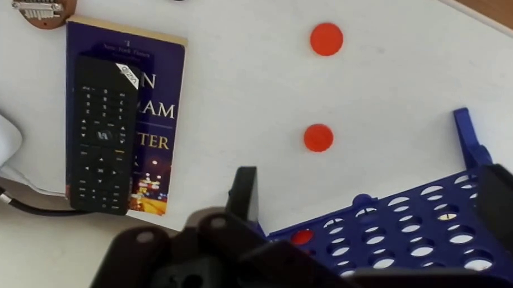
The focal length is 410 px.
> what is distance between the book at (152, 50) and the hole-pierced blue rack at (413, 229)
approximately 291 mm
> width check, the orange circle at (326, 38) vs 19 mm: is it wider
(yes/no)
yes
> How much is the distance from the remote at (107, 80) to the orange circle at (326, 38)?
approximately 202 mm
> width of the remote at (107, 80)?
approximately 56 mm
